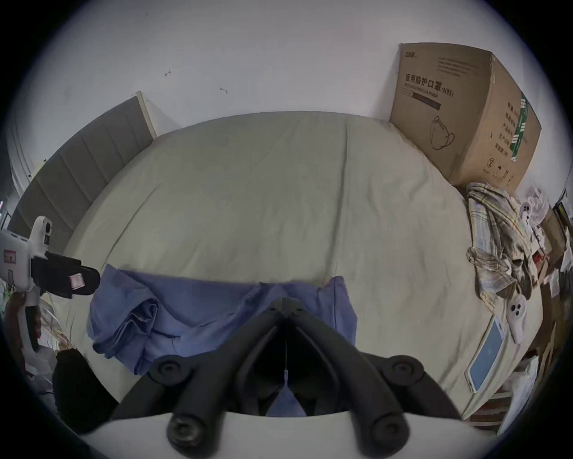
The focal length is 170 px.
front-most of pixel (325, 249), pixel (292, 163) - pixel (325, 249)
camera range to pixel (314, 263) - 23 centimetres
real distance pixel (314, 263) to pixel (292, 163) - 26 centimetres
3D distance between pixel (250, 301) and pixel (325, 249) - 13 centimetres
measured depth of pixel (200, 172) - 41 centimetres
